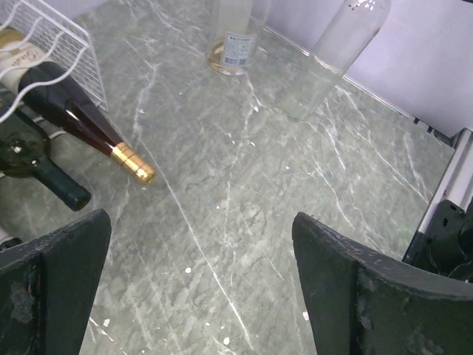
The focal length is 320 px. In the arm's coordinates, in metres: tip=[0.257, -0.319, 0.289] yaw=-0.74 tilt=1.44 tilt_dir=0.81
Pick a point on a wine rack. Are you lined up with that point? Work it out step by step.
Wine rack: at (49, 30)
Where the gripper would land if it went straight down: (178, 311)
Error right in the image ≈ -0.200 m
Error up in the image ≈ 0.327 m
Image right, in the arm's axes = (cos(yaw), sin(yaw)) = (cos(-0.74), sin(-0.74)) = (0.738, -0.674)
Image up, in the arm's axes = (-sin(yaw), cos(yaw)) = (0.674, 0.738)
Move = error right * image right + error up * image up = -0.200 * (0.738, -0.674) + 0.327 * (0.674, 0.738) = (0.073, 0.376) m
Target = tip + move = (0.257, -0.319) + (0.073, 0.376) = (0.330, 0.057) m
Length of the move = sqrt(0.073^2 + 0.376^2) = 0.383 m
Lined up (within 0.02 m)? 0.383 >= 0.02, so no
